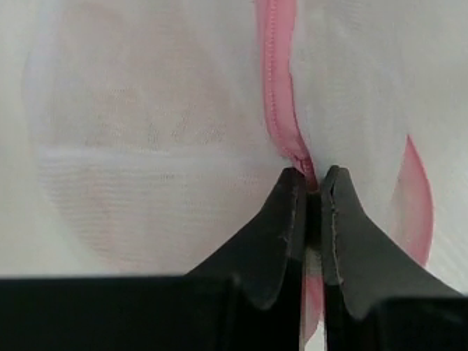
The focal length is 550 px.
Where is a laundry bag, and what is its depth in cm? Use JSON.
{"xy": [215, 49], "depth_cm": 27.7}
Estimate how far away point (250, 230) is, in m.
0.099
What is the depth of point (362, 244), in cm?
9.2
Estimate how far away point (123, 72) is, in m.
0.287
